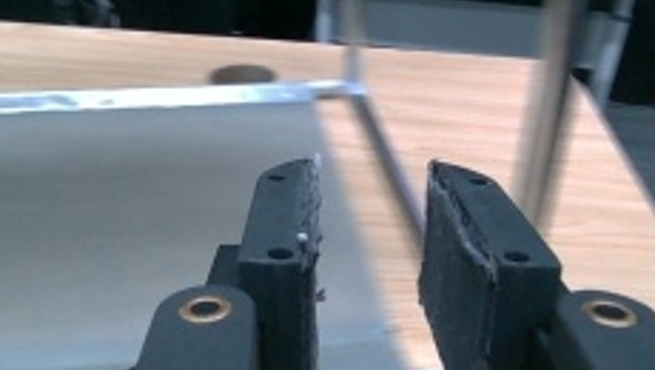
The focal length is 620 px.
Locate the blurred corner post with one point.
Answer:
(559, 35)

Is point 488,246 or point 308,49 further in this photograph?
point 308,49

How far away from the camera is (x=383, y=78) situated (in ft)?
1.54

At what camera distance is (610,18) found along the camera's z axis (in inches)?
60.26

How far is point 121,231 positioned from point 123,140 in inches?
3.72

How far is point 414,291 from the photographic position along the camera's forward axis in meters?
0.26

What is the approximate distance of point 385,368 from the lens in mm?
226

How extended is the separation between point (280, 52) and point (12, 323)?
32.4cm

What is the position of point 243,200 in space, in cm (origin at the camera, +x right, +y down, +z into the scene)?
(-4.3, 0.8, 31.7)

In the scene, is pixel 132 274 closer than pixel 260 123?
Yes

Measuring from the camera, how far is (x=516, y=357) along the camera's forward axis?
78mm

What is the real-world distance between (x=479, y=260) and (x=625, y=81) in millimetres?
2157

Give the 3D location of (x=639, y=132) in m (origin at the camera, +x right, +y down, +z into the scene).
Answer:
(0.934, -0.157, 1.859)

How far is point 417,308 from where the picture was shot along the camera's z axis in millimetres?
253

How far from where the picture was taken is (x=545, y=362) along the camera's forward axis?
0.246 feet

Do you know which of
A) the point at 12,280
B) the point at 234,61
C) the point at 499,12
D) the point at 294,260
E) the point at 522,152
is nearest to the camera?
the point at 294,260

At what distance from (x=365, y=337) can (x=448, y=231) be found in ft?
0.50

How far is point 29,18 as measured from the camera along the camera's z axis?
1510 mm
